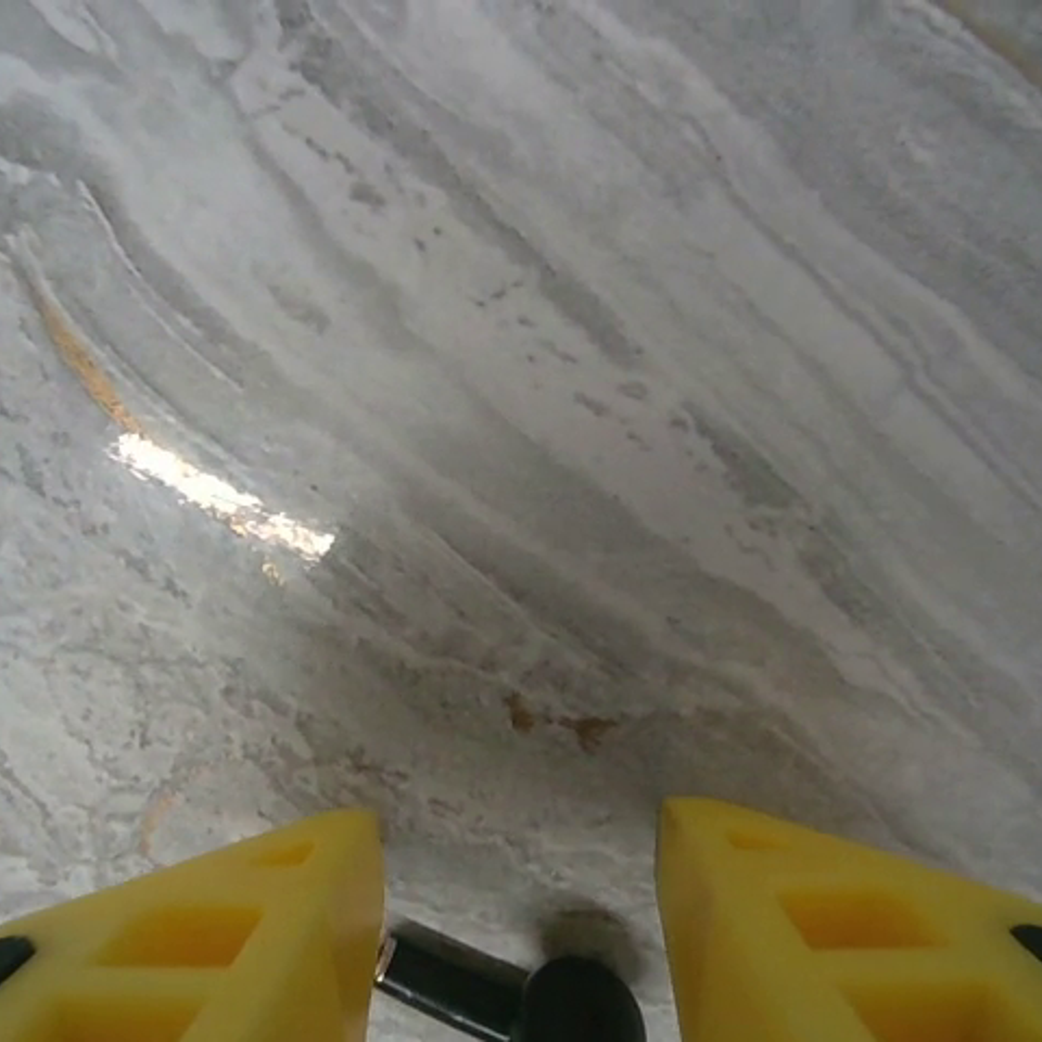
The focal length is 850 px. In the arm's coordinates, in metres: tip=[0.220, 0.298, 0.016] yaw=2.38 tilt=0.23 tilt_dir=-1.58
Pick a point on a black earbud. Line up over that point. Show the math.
Black earbud: pixel (537, 999)
Spot straight below the gripper: (521, 828)
Gap right in the image ~ 0.002 m
Gap up in the image ~ -0.017 m
Image right, in the arm's axes = (cos(yaw), sin(yaw)) = (cos(2.38), sin(2.38)) = (-0.724, 0.690)
Image up, in the arm's axes = (-sin(yaw), cos(yaw)) = (-0.690, -0.724)
Move = gap right * image right + gap up * image up = 0.002 * (-0.724, 0.690) + (-0.017) * (-0.690, -0.724) = (0.010, 0.014) m
Target = tip + move = (0.220, 0.298) + (0.010, 0.014) = (0.230, 0.312) m
Distance to move = sqrt(0.010**2 + 0.014**2) = 0.017 m
Lined up to begin with (within 0.02 m)? 0.017 < 0.02, so yes
